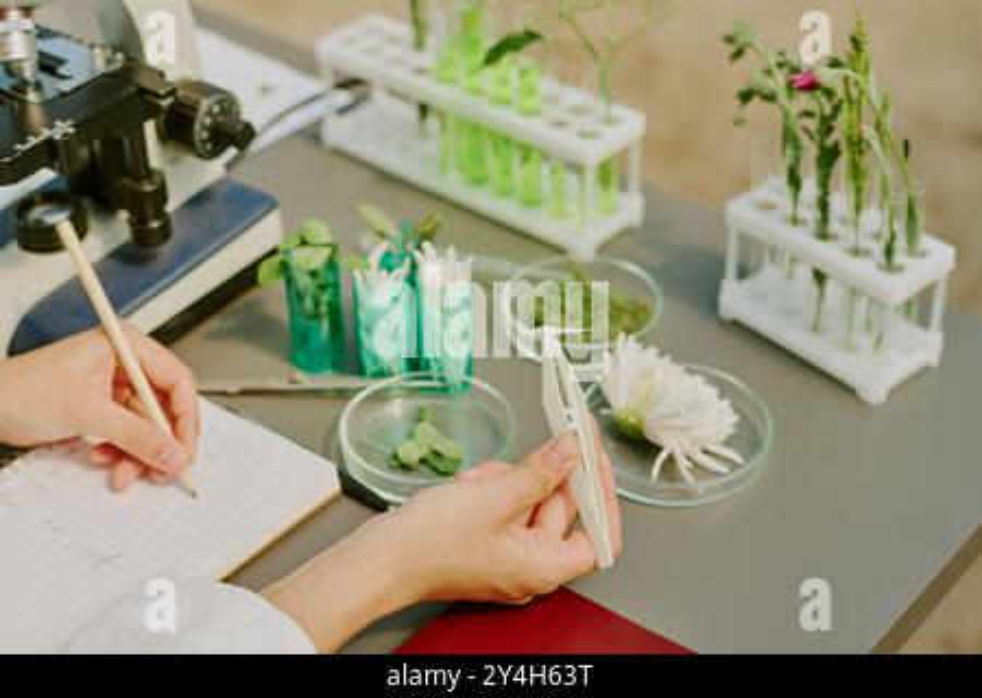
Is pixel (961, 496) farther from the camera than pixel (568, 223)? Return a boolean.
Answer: False
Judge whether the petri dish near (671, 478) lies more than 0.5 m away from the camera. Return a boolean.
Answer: True
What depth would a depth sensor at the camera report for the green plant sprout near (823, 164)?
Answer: Approximately 1.26 m.
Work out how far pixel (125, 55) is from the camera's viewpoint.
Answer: That's 1.30 m.
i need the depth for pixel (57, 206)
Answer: The camera is 1.31 m from pixel (57, 206).
